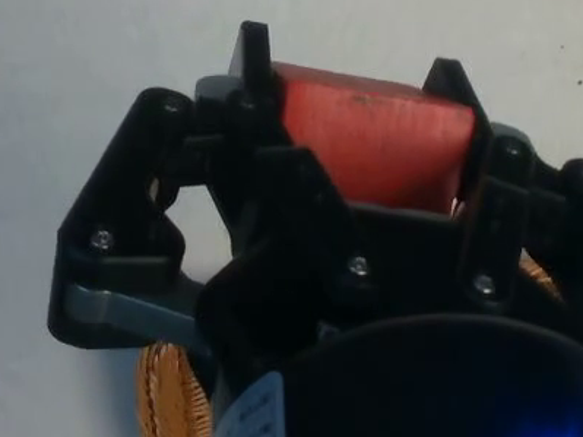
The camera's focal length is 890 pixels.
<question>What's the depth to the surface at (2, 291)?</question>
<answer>0.534 meters</answer>
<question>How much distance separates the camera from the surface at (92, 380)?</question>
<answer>0.587 meters</answer>
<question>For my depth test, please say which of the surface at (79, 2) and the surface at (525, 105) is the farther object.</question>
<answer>The surface at (525, 105)</answer>
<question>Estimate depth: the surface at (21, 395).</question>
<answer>0.578 meters</answer>
